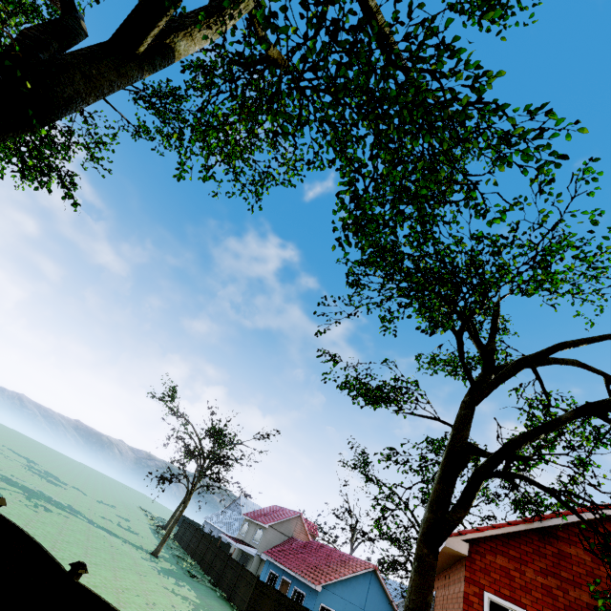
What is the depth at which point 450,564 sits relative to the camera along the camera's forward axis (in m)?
11.0

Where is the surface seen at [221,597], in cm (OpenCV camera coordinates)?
(-695, 2400, 2514)

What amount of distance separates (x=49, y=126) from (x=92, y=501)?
159ft

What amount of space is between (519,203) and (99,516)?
4302cm

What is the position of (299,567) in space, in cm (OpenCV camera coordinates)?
(-57, 2405, 2803)

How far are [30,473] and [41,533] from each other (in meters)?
24.2

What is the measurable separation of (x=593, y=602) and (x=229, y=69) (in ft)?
66.1

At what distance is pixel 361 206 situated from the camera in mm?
8266

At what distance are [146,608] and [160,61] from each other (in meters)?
21.9

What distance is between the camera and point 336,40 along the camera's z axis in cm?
335

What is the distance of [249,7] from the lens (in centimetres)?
725

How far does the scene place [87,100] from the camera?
16.6 feet

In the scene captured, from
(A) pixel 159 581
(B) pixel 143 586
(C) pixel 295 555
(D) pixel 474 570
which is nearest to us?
(D) pixel 474 570

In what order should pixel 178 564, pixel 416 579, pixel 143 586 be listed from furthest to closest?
pixel 178 564
pixel 143 586
pixel 416 579

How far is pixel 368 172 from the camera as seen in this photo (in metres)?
7.82

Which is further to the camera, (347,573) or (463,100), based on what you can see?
(347,573)

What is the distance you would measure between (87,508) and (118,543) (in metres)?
11.7

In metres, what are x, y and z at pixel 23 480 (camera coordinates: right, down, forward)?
(-25.84, 16.05, 27.98)

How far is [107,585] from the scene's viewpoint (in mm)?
14844

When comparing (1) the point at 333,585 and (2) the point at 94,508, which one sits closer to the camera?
(1) the point at 333,585

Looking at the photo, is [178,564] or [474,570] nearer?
[474,570]

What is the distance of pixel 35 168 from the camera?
510 cm

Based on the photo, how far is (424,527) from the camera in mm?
7820
